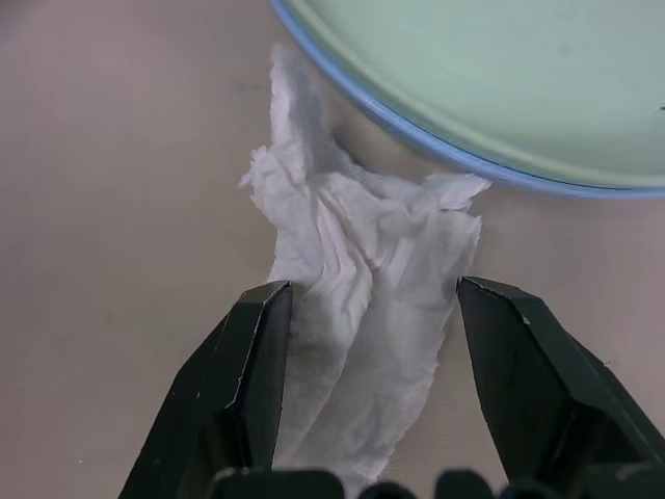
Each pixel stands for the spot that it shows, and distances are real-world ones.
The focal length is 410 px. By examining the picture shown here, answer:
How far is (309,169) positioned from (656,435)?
79mm

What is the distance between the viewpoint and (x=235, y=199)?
0.113 metres

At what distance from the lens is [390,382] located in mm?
98

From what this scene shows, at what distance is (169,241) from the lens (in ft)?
0.362

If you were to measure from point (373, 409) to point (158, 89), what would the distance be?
0.107 meters

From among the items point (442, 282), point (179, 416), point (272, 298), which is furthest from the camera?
point (442, 282)

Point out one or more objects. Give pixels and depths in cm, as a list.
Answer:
- crumpled tissue [358, 313]: 9.5 cm

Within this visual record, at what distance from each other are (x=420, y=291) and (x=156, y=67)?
10.0 centimetres

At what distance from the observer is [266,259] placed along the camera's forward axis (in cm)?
10.9

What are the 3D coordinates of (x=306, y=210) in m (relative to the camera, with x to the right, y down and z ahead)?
(-0.005, -0.009, 0.097)

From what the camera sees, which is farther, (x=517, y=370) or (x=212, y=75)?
(x=212, y=75)

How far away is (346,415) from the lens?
3.83 inches

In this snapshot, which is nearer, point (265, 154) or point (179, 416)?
point (179, 416)

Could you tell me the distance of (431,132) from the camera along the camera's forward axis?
10.3cm

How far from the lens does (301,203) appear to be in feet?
0.319

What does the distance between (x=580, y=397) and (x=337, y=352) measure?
0.159 ft

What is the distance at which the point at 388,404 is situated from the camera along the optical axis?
0.098 metres

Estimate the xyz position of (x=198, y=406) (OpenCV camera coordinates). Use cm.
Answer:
(-1.9, 2.4, 6.1)
